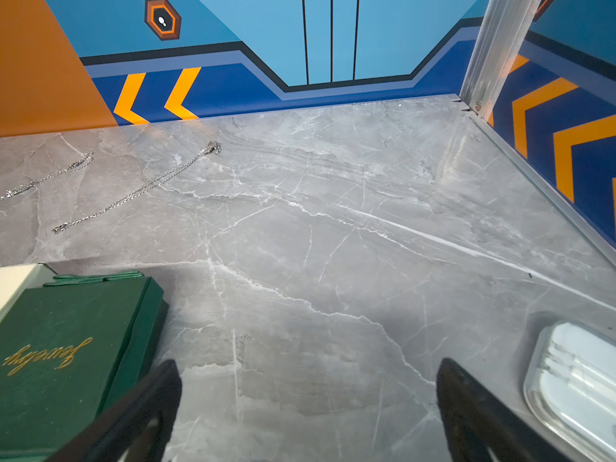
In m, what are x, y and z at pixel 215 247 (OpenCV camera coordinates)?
(-0.082, 0.013, 0.229)

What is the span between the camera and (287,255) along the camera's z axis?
219 mm

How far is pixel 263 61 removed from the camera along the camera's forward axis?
0.379m

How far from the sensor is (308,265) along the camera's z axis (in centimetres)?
21.1

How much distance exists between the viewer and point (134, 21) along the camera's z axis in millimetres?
338

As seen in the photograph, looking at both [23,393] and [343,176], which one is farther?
[343,176]

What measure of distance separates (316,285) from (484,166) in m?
0.223

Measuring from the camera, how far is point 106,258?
22.9cm

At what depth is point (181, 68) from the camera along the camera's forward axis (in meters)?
0.379

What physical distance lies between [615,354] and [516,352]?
4.6 centimetres

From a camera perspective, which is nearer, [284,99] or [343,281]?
[343,281]

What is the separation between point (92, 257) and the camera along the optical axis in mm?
231

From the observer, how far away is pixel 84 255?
0.233 meters

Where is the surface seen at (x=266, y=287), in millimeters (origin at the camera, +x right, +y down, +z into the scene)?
(-32, 40, 201)

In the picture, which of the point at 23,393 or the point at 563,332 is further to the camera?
the point at 563,332

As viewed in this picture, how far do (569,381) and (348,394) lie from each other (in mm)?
118

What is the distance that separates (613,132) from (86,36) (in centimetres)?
62.6
